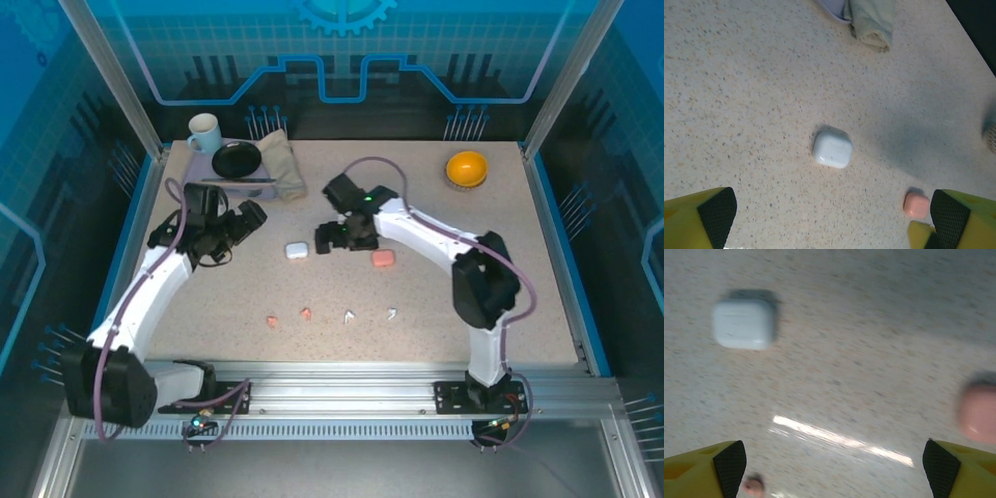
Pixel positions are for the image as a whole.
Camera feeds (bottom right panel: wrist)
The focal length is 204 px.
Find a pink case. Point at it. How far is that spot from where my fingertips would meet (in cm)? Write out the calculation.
Where the fingertips would meet: pixel (833, 451), depth ≈ 9.3 cm
Pink case: pixel (978, 412), depth ≈ 14.7 cm
Forward = object depth - fingertip depth = 14.7 - 9.3 = 5.4 cm
Right of the fingertips ≈ 10.7 cm
Down from the fingertips ≈ -0.8 cm
Total distance = sqrt(forward^2 + right^2 + down^2) = sqrt(5.4^2 + 10.7^2 + (-0.8)^2) = 12.0 cm
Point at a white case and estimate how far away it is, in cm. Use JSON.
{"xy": [743, 324], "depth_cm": 17.8}
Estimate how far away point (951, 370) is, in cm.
16.4
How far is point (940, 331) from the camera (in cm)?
16.1
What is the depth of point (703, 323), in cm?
20.8
